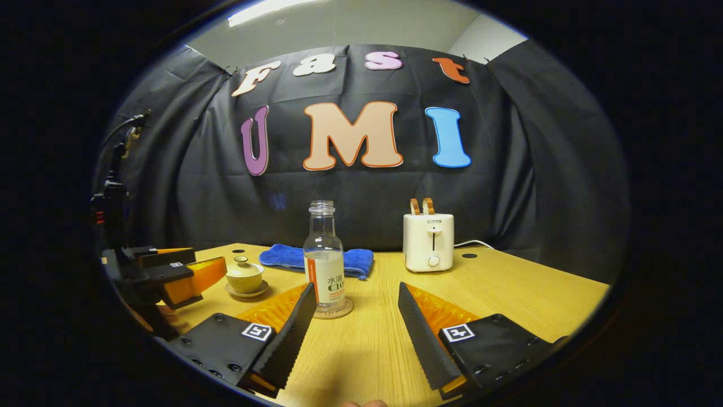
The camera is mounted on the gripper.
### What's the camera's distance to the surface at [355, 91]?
It's about 604 mm away.

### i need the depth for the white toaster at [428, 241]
I'd estimate 421 mm.

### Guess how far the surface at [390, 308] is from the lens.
Somewhere near 272 mm.

